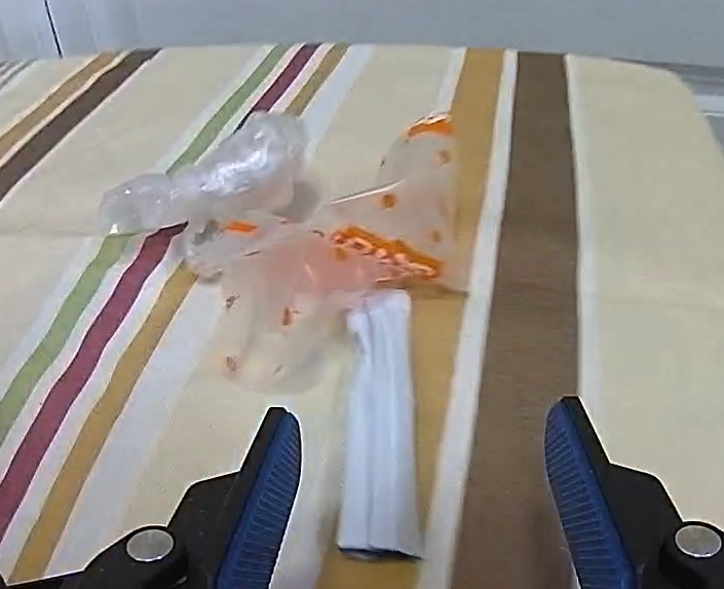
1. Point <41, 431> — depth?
7 in
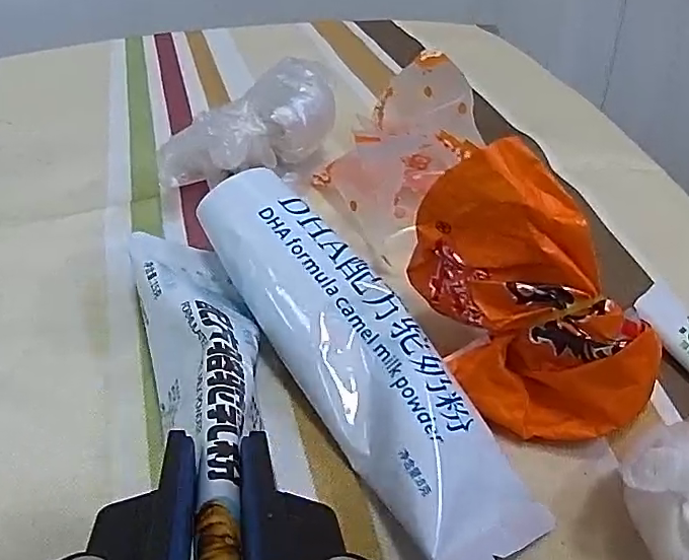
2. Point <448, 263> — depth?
6 in
